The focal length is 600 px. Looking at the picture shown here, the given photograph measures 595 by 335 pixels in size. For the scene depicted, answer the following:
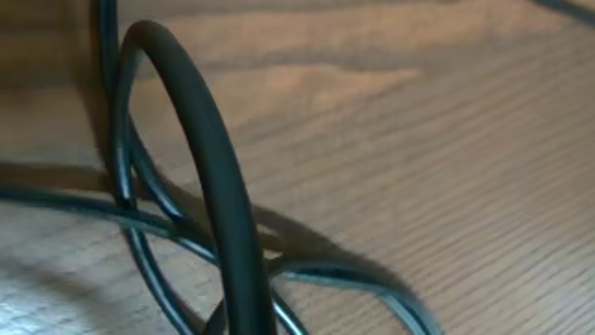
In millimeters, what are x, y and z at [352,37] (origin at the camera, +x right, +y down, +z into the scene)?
(16, -39, 184)

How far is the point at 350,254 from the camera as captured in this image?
0.629 feet

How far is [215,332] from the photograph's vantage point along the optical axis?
160mm

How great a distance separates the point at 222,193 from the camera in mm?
77

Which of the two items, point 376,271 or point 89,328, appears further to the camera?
point 376,271

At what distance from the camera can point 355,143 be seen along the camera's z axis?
188mm

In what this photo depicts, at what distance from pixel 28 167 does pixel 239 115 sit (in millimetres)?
56

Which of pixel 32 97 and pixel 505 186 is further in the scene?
pixel 505 186

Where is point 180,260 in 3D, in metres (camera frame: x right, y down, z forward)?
(-0.032, 0.025, 0.161)

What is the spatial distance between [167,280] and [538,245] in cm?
15.6

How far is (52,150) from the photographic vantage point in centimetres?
14.1

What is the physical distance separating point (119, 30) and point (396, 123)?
0.303ft

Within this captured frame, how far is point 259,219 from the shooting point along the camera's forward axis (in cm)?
17.3

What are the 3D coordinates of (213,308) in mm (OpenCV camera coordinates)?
(-24, 39, 167)

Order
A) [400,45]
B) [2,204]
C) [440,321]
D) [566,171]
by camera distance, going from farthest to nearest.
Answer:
1. [566,171]
2. [440,321]
3. [400,45]
4. [2,204]

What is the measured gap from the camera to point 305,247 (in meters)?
0.182

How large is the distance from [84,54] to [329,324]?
10.9cm

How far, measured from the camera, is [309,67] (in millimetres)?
177

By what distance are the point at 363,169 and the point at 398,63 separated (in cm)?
3.6

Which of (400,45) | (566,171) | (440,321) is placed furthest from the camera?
(566,171)

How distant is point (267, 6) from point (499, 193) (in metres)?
0.117

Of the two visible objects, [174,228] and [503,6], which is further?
[503,6]

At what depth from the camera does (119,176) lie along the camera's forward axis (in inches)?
5.77
